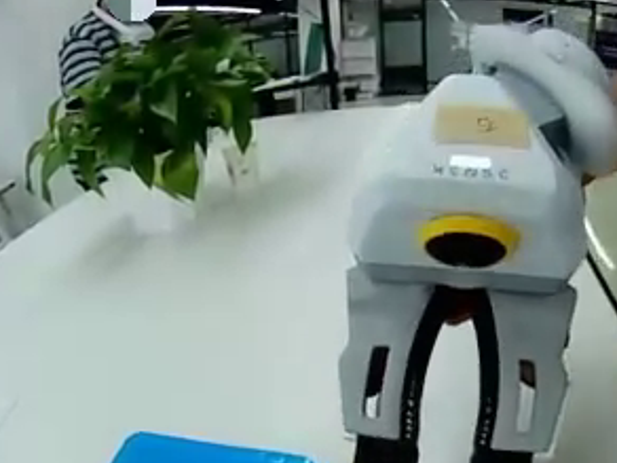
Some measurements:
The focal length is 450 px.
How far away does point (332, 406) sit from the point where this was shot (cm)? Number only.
29.8

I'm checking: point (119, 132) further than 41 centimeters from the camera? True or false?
true

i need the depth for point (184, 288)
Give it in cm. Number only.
51.4

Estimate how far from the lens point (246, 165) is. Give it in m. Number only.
0.828

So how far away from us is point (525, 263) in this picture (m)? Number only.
0.123

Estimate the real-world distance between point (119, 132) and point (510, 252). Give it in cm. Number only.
59.8

